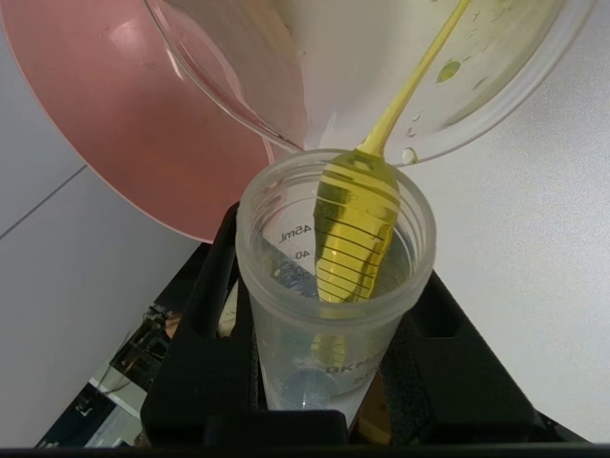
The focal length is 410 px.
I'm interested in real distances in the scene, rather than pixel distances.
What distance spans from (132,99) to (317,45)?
0.112 meters

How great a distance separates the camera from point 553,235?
0.705 feet

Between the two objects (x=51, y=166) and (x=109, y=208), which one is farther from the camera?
(x=109, y=208)

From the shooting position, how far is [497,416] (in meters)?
0.066

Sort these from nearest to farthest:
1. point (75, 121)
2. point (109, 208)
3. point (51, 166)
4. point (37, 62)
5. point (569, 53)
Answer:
point (569, 53)
point (37, 62)
point (75, 121)
point (51, 166)
point (109, 208)

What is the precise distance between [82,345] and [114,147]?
0.395 meters

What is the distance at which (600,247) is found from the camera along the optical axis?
206 mm

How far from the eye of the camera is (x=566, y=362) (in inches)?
11.06

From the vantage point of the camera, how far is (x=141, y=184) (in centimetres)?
23.8

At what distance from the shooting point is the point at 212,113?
0.244 m

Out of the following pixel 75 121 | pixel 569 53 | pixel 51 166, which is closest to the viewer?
pixel 569 53

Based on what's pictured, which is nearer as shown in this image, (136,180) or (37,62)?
(37,62)

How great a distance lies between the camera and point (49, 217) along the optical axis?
356 millimetres

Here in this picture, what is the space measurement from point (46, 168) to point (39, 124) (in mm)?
44

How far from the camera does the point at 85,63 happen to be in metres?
0.210

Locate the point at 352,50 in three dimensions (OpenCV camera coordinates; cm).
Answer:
(2.2, -8.5, 19.7)

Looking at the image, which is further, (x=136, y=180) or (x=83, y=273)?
(x=83, y=273)

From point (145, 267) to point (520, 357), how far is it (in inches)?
19.03

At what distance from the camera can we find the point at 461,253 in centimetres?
25.6

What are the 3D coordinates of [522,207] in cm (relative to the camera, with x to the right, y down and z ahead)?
(10.8, -1.1, 21.2)

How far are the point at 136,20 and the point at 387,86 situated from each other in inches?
5.30

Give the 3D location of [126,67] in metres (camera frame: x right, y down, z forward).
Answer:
(-0.101, -0.092, 0.224)

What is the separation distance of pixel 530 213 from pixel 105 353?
0.597m
